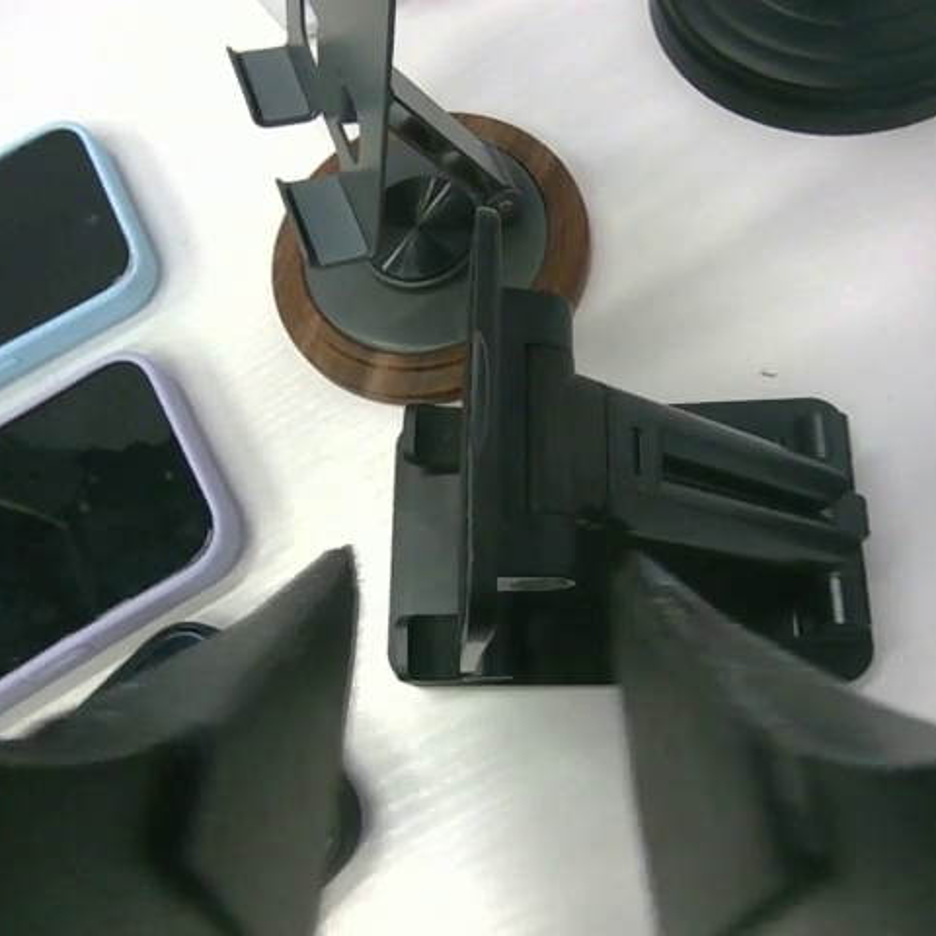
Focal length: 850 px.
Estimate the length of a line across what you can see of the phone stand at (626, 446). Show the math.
Actual size ≈ 10.7 cm
Opposite edges: (398, 446), (847, 446)
Apparent size = 847 − 398 = 449 px
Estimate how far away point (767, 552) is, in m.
0.166
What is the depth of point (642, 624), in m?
0.113
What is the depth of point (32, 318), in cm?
25.0
